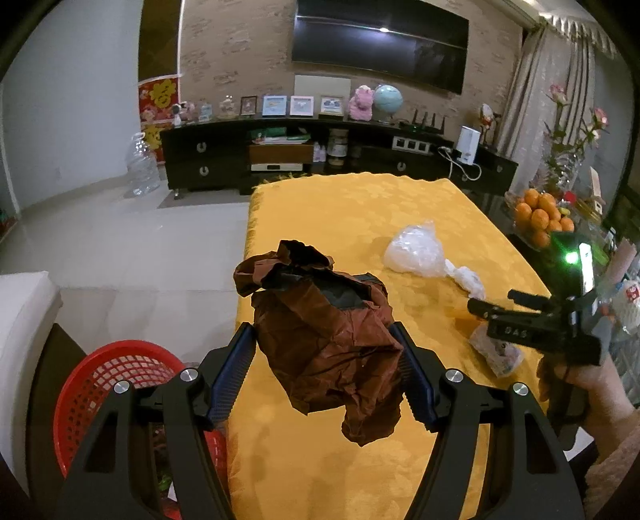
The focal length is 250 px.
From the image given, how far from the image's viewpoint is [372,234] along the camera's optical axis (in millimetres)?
396

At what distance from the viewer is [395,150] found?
1.21 meters

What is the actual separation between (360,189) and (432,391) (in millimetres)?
520

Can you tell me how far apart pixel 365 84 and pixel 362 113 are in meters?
0.44

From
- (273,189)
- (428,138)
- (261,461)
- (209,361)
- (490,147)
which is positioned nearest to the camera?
(209,361)

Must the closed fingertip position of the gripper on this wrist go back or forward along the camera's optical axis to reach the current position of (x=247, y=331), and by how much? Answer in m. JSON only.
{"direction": "back", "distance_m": 0.031}

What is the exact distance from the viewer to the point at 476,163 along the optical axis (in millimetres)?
1308

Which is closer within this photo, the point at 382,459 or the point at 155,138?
the point at 382,459

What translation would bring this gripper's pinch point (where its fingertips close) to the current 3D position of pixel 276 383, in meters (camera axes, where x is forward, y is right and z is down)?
(0.072, -0.040, 0.070)

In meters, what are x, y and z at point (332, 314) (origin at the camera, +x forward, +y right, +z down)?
(0.082, 0.004, 0.016)

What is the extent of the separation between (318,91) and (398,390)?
1.72 meters

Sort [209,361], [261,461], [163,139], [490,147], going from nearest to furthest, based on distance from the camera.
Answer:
[209,361], [261,461], [163,139], [490,147]

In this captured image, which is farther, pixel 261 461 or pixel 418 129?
pixel 418 129

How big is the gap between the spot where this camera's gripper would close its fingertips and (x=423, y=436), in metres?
0.15

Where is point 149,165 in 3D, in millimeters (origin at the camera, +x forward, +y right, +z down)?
(1289, -1163, -685)

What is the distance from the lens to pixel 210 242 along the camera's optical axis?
3.223 ft

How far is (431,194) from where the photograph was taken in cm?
57.3

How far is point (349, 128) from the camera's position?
1174 millimetres

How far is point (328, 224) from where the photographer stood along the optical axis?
0.41m

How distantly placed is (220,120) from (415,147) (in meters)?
1.08

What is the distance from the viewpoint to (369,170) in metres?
1.27

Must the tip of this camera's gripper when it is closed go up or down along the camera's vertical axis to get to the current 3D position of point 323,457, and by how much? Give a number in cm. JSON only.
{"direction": "down", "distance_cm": 11.7}

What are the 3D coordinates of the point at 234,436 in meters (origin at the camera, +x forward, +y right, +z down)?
(0.160, -0.071, 0.140)

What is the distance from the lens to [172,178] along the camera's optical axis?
3.784ft

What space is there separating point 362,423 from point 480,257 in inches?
16.12

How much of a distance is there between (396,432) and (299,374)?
0.493ft

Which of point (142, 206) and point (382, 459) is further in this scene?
point (142, 206)
